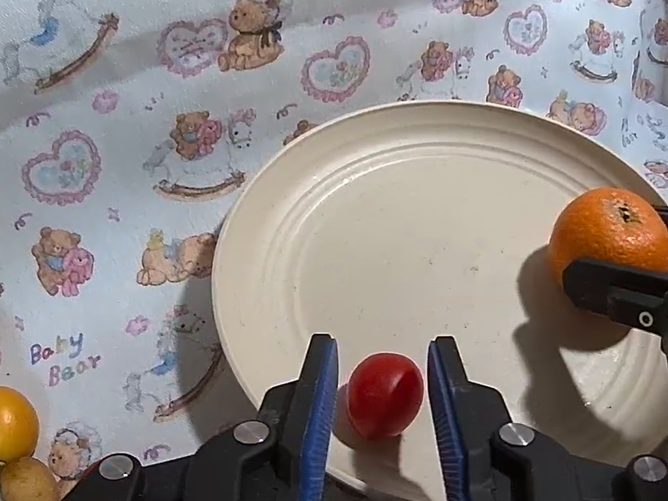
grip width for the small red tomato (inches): 0.9
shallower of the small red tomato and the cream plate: small red tomato
